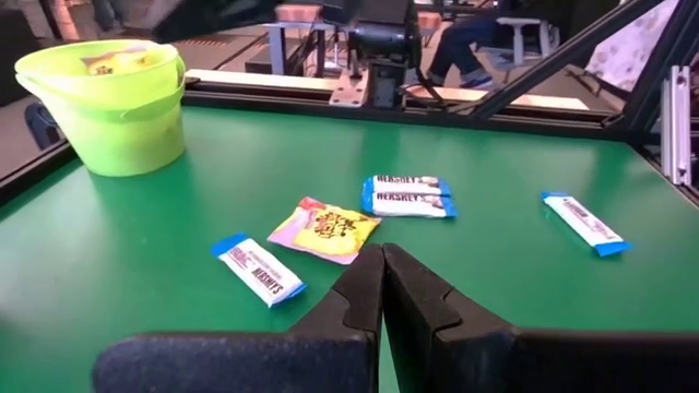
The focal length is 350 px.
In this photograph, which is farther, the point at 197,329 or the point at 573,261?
the point at 573,261

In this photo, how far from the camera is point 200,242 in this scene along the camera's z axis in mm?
315

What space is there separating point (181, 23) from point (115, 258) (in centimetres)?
20.1

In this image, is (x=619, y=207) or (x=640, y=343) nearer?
(x=640, y=343)

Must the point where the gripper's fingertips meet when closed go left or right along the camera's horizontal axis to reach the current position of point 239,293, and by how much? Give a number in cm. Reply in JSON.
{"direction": "left", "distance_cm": 9.6}

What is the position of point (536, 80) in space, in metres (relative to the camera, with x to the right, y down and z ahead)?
(0.251, -0.162, 0.477)

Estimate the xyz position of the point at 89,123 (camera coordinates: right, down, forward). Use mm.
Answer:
(-256, -74, 341)

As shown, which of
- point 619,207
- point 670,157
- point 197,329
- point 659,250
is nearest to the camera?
point 197,329

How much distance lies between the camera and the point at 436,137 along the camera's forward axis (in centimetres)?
50.1

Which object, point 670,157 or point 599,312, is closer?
point 599,312

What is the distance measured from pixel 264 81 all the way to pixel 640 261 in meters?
0.612

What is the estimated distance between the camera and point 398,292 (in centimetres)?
8.0

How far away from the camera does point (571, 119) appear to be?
54.1cm

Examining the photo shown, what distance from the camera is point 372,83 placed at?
0.517 m

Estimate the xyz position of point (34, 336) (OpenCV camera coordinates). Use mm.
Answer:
(-214, 93, 237)

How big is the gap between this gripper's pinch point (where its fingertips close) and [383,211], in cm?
24.2

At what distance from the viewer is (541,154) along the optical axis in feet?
1.538

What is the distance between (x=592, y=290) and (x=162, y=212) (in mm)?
392

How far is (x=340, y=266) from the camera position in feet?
0.973

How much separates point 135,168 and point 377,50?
12.98 inches

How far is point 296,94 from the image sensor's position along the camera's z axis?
22.96 inches

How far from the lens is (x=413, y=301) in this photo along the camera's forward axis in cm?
7.0

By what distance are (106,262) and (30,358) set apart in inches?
3.28

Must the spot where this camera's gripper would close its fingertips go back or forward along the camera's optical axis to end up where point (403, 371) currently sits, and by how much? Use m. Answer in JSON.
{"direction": "back", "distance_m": 0.031}

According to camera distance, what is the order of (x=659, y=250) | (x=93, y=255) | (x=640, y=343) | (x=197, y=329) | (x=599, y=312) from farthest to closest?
1. (x=659, y=250)
2. (x=93, y=255)
3. (x=599, y=312)
4. (x=197, y=329)
5. (x=640, y=343)

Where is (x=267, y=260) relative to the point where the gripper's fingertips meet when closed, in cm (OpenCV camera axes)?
(-7.9, 3.1, 17.9)

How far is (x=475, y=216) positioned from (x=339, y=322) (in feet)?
1.062
